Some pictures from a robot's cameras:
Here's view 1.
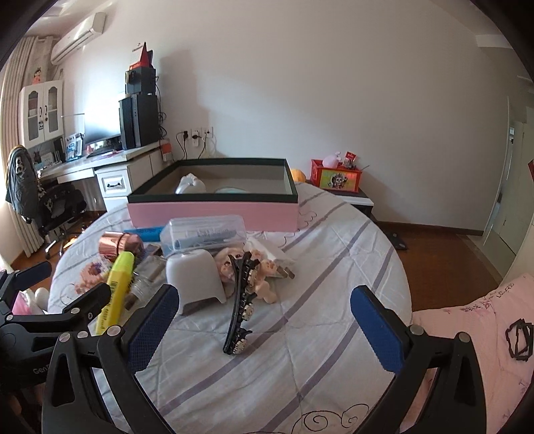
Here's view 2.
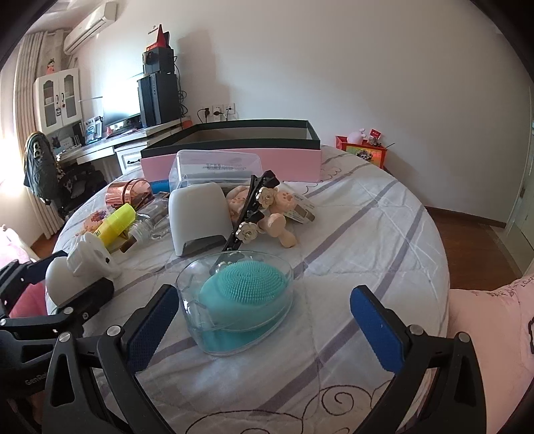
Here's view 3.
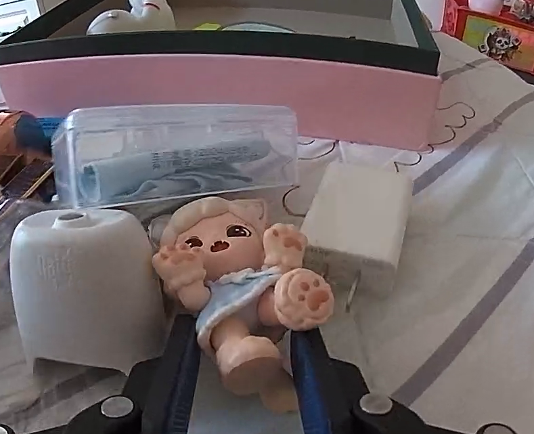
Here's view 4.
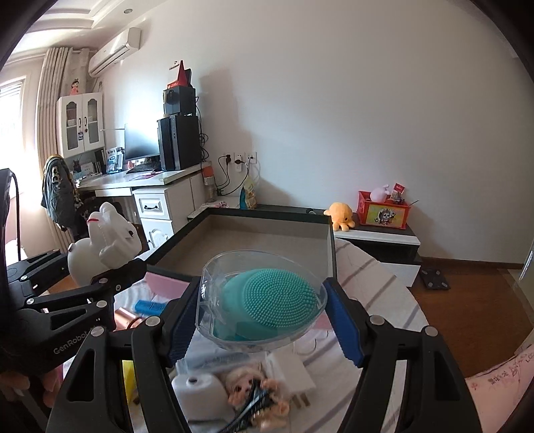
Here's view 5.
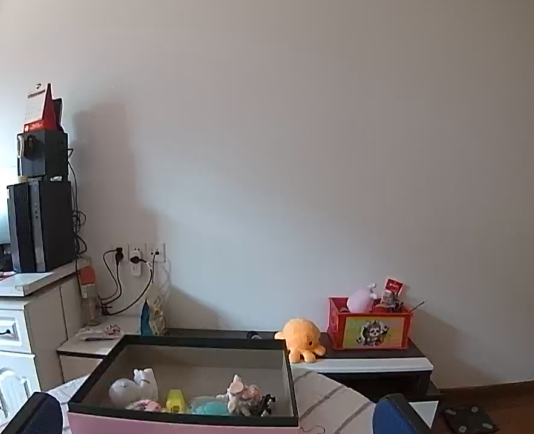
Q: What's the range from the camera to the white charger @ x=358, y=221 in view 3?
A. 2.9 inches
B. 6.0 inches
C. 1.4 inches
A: B
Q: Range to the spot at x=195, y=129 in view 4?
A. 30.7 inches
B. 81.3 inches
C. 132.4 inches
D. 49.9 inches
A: D
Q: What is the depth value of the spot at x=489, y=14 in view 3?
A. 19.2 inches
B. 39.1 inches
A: B
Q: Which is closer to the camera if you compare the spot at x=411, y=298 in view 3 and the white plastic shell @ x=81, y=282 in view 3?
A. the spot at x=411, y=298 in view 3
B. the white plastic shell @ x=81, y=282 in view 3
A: B
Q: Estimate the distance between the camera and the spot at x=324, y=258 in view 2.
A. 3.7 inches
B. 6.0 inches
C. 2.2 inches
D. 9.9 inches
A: B
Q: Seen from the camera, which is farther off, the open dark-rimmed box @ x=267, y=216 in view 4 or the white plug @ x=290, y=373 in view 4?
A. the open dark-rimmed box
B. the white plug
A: A
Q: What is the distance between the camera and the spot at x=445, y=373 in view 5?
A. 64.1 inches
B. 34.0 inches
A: A
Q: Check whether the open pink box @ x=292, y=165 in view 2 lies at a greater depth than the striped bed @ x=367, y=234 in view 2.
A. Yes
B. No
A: A
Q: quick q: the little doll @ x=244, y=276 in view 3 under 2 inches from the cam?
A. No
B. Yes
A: A
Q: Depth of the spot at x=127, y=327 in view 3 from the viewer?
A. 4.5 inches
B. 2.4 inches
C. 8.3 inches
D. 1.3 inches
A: A
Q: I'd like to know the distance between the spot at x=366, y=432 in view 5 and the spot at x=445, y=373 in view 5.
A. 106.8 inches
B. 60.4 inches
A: B
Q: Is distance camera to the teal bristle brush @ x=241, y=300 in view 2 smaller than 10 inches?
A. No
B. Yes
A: B
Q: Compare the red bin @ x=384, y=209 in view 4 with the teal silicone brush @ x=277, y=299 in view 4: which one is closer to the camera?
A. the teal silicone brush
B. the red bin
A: A
